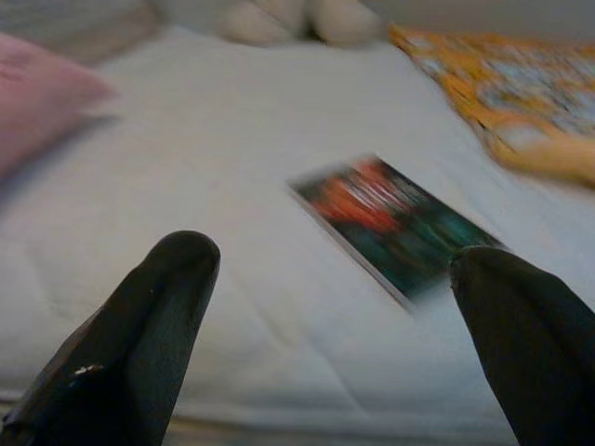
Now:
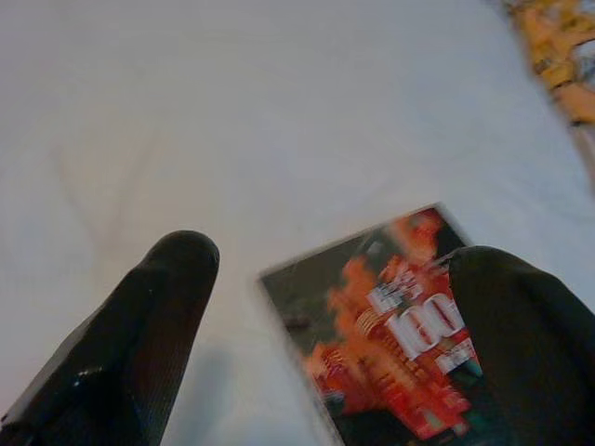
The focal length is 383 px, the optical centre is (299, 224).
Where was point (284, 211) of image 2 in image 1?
[301, 165]
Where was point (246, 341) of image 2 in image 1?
[286, 204]
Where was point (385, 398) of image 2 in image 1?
[354, 218]
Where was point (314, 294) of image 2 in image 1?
[318, 189]
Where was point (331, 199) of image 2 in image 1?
[325, 160]
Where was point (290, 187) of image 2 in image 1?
[303, 157]
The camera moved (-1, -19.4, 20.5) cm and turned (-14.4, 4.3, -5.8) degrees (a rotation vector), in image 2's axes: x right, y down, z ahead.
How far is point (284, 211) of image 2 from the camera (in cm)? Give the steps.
Same point in image 1: (301, 165)
Lens distortion: small
Without the rotation = (301, 165) rotated by (14.4, -4.3, 5.8) degrees = (283, 59)
Disparity in y = 59 − 211 = -152 px
Pixels from centre = 59 − 224 = -165 px
Depth = (focal length × move down − pixels from centre × move ahead) ÷ disparity = (383 × (-19.4) − (-165) × 20.5) ÷ (-152) = (-7430.2 − (-3382.5)) ÷ (-152) = -4047.7 ÷ (-152) = 26.6 cm
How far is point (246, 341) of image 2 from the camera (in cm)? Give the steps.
Same point in image 1: (286, 204)
Lens distortion: small
Without the rotation = (286, 204) rotated by (14.4, -4.3, 5.8) degrees = (263, 101)
Disparity in y = 101 − 341 = -240 px
Pixels from centre = 101 − 224 = -123 px
Depth = (focal length × move down − pixels from centre × move ahead) ÷ disparity = (383 × (-19.4) − (-123) × 20.5) ÷ (-240) = (-7430.2 − (-2521.5)) ÷ (-240) = -4908.7 ÷ (-240) = 20.5 cm
